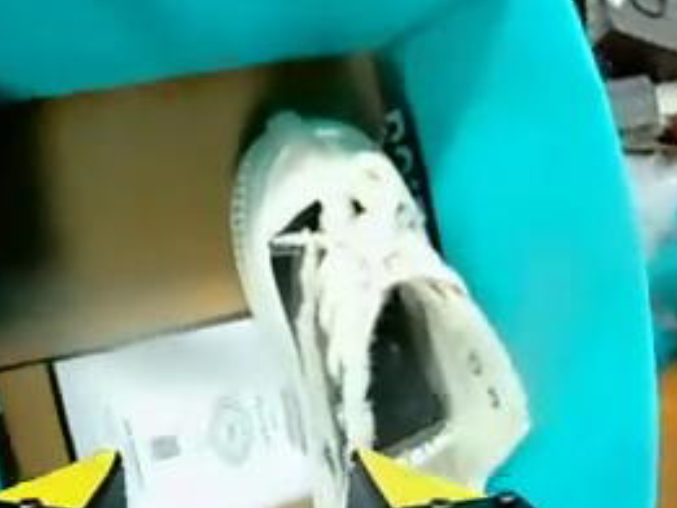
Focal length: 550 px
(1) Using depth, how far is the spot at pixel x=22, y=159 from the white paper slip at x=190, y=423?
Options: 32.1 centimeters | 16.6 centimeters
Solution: 16.6 centimeters
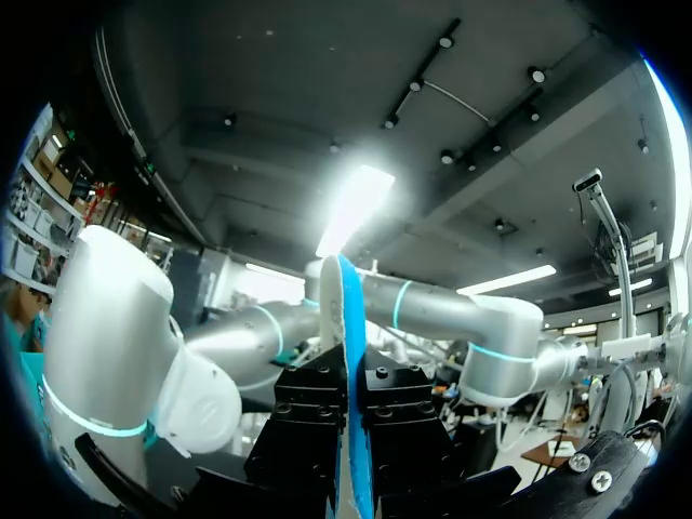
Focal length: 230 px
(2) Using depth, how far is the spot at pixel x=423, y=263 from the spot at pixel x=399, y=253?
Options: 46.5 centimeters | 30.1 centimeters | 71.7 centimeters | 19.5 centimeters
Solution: 46.5 centimeters
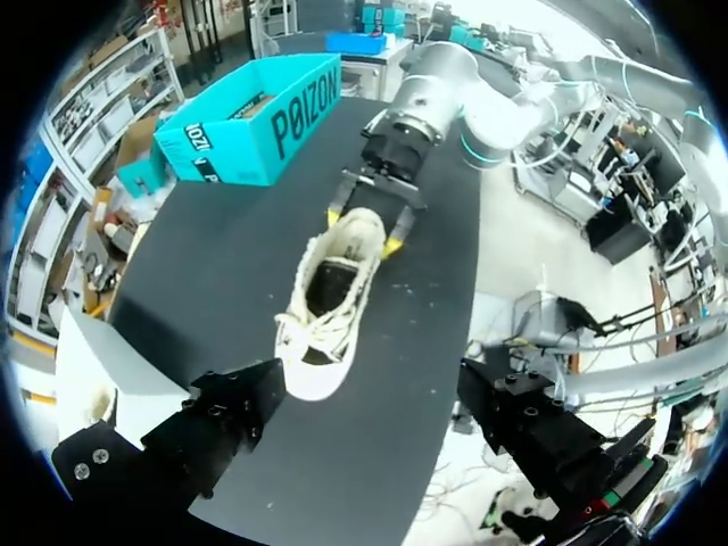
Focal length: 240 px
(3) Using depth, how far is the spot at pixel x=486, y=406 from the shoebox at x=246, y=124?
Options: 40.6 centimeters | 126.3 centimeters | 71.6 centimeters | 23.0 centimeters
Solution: 40.6 centimeters
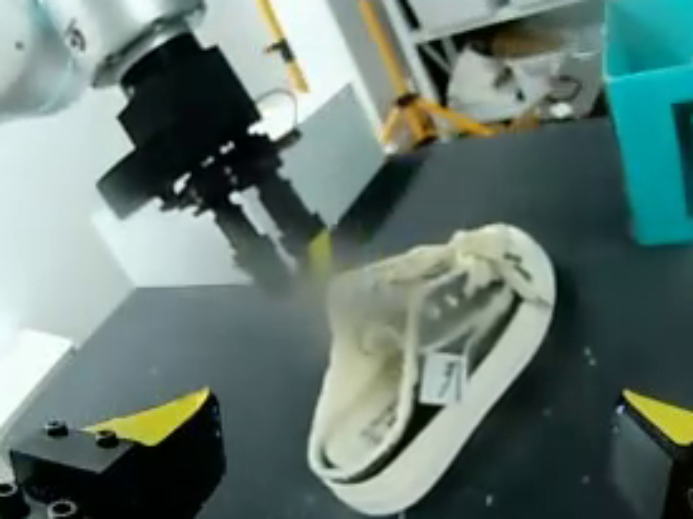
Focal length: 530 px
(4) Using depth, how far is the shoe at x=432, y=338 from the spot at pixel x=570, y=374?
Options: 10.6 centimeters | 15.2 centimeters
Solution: 10.6 centimeters
